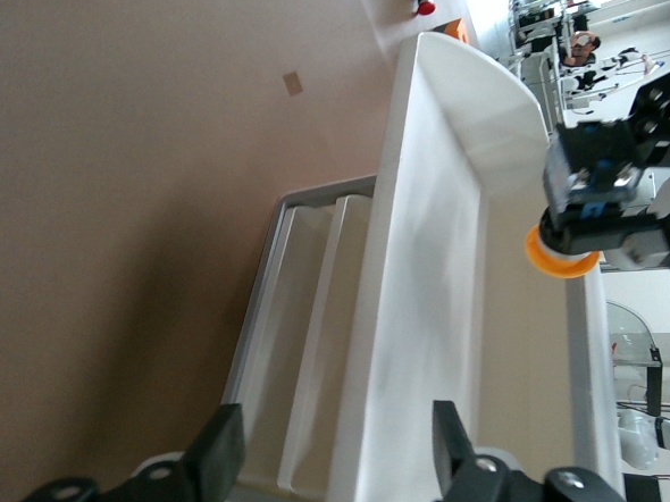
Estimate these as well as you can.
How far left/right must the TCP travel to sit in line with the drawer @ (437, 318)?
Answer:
Right by 2.0 inches.
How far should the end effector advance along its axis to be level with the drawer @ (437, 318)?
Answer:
3.7 inches.
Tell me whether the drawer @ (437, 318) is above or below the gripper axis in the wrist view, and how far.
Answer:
Up by 0.6 inches.
